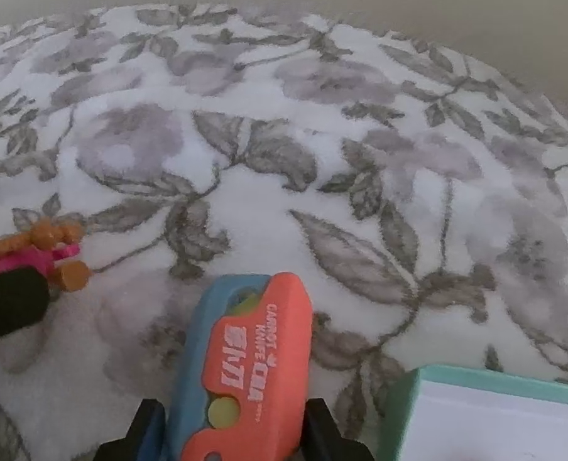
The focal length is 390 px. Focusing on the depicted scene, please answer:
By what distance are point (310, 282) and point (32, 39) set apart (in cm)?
35.8

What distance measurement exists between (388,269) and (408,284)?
10 millimetres

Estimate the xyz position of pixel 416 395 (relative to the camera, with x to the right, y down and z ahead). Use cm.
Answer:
(3.9, 4.5, 9.9)

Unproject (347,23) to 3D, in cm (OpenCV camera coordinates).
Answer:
(5.7, -17.4, 28.8)

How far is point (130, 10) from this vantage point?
30.1 centimetres

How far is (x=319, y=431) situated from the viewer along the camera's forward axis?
91mm

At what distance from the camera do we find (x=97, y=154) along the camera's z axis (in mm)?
179

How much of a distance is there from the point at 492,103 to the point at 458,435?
226 millimetres

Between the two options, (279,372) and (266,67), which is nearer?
(279,372)

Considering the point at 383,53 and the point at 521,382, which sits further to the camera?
the point at 383,53

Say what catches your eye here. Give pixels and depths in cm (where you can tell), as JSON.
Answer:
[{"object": "teal box", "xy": [560, 430]}, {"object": "orange-and-blue carrot knife case", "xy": [247, 386], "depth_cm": 9.8}]

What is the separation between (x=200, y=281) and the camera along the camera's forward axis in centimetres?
14.8

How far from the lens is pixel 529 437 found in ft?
0.382

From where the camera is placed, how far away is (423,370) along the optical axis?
0.105 metres

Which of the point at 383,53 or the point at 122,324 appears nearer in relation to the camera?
the point at 122,324

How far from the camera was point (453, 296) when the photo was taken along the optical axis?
0.501 ft

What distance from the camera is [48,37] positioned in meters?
0.284

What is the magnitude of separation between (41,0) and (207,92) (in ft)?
1.031
